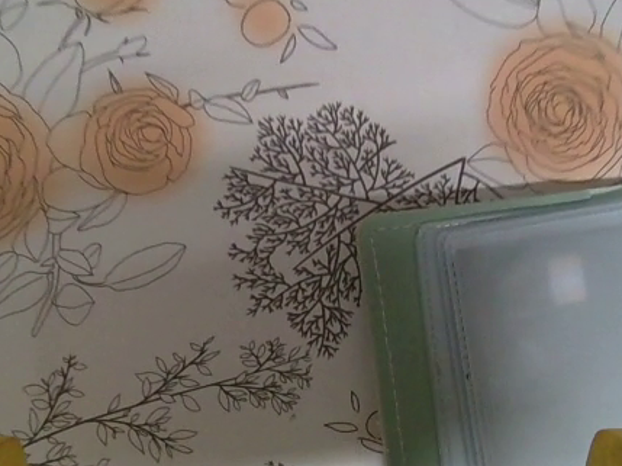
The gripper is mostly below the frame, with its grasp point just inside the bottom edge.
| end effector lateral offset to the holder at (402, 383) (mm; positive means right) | 23 |
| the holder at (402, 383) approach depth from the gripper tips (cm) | 3.9 |
